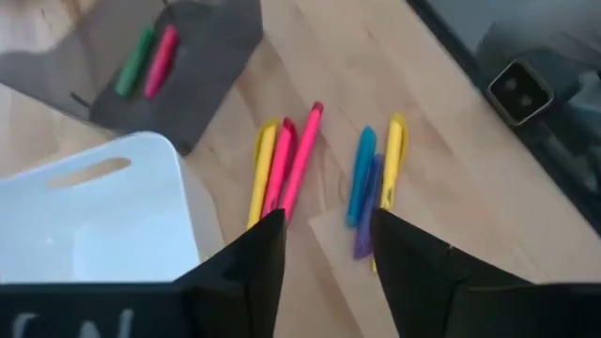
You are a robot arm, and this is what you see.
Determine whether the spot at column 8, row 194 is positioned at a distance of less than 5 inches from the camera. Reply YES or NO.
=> NO.
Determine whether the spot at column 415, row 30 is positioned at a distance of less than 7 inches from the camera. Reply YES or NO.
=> NO.
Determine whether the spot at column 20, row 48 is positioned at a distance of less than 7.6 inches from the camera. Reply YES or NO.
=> NO.
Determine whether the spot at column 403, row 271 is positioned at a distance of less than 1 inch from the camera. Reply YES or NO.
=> NO.
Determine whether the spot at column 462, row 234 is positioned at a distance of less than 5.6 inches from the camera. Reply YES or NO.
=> NO.
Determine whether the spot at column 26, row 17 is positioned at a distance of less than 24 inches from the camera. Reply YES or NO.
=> YES.
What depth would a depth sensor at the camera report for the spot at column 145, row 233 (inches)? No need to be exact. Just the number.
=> 10
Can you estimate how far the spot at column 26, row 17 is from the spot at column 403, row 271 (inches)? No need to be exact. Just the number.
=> 19
